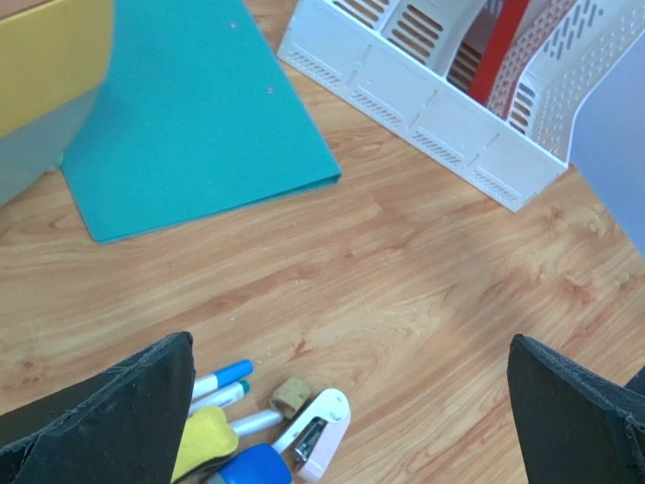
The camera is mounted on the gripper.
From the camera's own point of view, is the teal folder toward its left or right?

left

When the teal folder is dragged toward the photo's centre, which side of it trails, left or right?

left

